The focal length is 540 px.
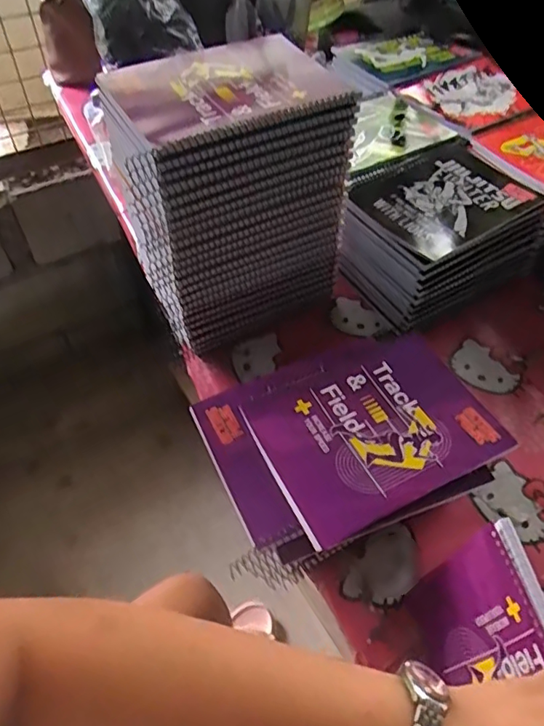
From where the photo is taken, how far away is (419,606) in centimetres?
44.8

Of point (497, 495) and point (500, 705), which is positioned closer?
point (500, 705)

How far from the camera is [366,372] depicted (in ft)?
1.697

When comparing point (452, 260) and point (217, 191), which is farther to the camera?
point (452, 260)

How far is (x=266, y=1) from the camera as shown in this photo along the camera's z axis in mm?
1022

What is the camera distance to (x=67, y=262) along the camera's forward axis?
1.341 m

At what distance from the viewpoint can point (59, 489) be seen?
1.304 m

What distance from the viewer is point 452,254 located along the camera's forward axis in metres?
0.597

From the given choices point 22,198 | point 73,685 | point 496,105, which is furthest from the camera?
point 22,198

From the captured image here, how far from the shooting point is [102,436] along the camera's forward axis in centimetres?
133.9

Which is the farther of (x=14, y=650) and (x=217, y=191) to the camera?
(x=217, y=191)

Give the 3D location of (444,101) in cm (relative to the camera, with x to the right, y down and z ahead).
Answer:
(25.2, -38.1, 78.2)

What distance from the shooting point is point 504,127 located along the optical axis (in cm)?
74.4

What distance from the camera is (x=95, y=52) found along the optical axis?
39.89 inches

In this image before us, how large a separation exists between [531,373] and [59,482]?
43.37 inches

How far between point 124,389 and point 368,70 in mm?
961

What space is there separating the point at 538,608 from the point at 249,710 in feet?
0.642

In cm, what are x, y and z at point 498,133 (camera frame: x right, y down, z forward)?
(31.0, -31.4, 73.5)

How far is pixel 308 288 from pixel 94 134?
0.497 meters

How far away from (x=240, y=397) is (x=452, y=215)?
33.6cm

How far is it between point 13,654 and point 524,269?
0.675 m

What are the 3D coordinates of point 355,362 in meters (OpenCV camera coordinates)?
(0.081, 0.000, 0.524)

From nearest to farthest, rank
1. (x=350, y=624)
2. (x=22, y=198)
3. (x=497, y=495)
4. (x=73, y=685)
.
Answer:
(x=73, y=685), (x=350, y=624), (x=497, y=495), (x=22, y=198)
